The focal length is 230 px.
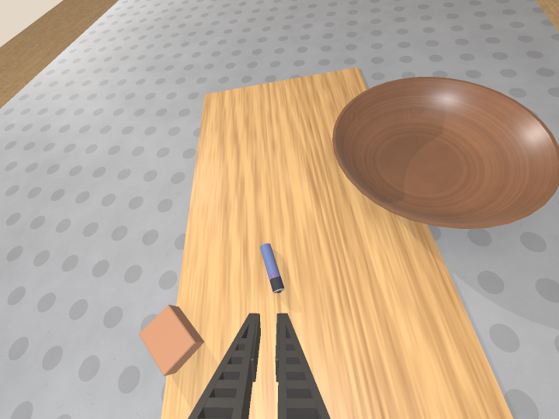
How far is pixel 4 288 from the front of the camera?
242 millimetres

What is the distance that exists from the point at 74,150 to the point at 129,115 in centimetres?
9.3

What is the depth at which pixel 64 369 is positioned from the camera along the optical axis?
0.196 meters

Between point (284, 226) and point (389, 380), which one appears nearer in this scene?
point (389, 380)

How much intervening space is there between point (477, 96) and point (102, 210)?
1.437 feet

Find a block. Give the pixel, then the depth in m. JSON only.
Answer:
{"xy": [171, 339], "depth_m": 0.177}

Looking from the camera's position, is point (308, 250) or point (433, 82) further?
point (433, 82)

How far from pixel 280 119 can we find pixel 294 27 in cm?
25.2

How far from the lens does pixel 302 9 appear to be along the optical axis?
0.461 meters

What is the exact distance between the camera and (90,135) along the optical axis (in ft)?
1.154

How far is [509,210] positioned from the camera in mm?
180

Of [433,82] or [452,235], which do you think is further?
[433,82]

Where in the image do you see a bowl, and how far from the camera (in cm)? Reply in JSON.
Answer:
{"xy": [446, 153], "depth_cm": 24.3}

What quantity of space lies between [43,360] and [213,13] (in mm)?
649

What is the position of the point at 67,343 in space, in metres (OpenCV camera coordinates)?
(-0.191, 0.121, 0.206)

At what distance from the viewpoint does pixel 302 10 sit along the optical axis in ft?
1.507

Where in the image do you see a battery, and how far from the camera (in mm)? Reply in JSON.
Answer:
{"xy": [272, 268], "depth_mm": 201}

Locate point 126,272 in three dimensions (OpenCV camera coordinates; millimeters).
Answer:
(-156, 64, 232)

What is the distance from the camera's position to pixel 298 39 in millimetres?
408

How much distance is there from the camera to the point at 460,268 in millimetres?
193
